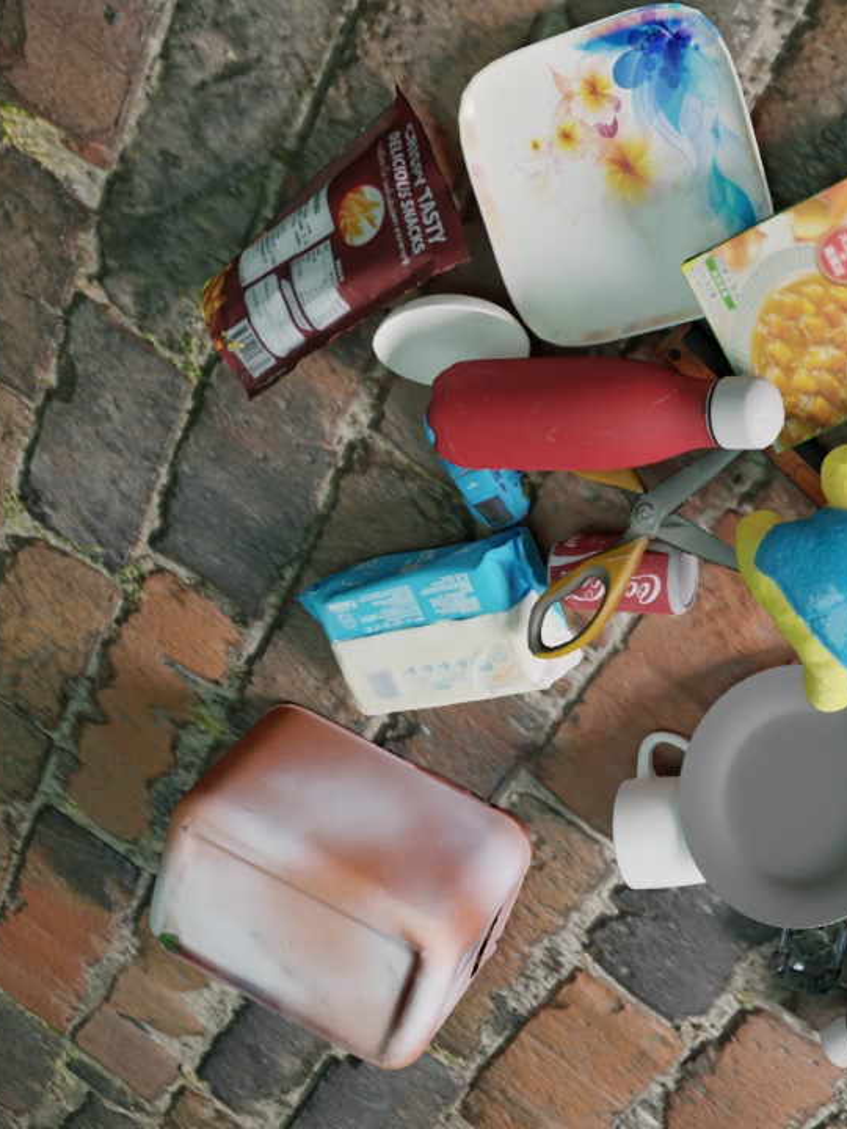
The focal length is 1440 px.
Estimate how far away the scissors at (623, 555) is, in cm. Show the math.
Edges: (530, 650), (740, 451)
Physical span across the view ≈ 19.3 cm
Span in pixels = √((740 − 530)² + (650 − 451)²) = 289 px
Distance from the camera = focal length × physical span / span in pixels = 1440 × 19.3 / 289 = 96.2 cm
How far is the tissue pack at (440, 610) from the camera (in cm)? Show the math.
Edges: (304, 609), (540, 559)
Physical span across the view ≈ 17.9 cm
Span in pixels = √((540 − 304)² + (609 − 559)²) = 241 px
Distance from the camera = focal length × physical span / span in pixels = 1440 × 17.9 / 241 = 107.0 cm
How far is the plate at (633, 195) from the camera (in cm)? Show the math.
Edges: (569, 29), (664, 328)
Physical span across the view ≈ 19.6 cm
Span in pixels = √((664 − 569)² + (328 − 29)²) = 314 px
Distance from the camera = focal length × physical span / span in pixels = 1440 × 19.6 / 314 = 89.9 cm
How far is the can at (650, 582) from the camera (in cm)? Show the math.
Edges: (546, 570), (699, 576)
Physical span across the view ≈ 10.7 cm
Span in pixels = √((699 − 546)² + (576 − 570)²) = 153 px
Distance from the camera = focal length × physical span / span in pixels = 1440 × 10.7 / 153 = 100.7 cm
